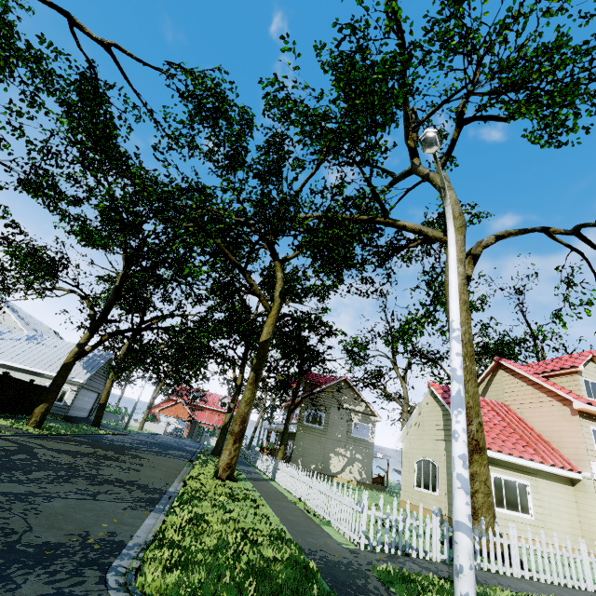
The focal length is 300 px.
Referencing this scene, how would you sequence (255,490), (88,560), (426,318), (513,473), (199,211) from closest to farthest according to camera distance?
(88,560) < (255,490) < (513,473) < (426,318) < (199,211)

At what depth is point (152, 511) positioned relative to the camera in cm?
634

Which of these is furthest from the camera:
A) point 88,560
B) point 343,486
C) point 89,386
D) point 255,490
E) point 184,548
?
point 89,386

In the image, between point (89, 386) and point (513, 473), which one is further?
point (89, 386)

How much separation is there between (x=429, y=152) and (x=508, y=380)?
687 inches

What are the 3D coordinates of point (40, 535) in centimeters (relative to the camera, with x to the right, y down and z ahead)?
(-355, 327, 411)

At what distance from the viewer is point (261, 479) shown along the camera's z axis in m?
15.9

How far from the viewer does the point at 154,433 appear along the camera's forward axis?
42.3 metres

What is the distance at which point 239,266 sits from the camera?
54.1 ft

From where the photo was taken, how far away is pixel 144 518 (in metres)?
5.83

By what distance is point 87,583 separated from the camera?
3252 millimetres

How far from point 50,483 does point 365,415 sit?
92.2 feet

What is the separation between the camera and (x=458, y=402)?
230 inches

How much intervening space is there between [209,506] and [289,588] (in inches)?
183

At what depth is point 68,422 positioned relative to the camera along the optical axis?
79.0 ft

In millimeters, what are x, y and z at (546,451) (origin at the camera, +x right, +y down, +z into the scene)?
(11803, 7285, 14172)

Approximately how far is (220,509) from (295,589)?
432 cm

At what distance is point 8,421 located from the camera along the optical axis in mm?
14555

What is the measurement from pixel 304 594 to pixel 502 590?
487cm

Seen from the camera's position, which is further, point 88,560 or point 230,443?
point 230,443

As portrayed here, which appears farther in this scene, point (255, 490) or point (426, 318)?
point (426, 318)

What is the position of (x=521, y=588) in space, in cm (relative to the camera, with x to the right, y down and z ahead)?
(494, 642, 659)

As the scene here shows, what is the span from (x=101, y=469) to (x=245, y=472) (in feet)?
32.0
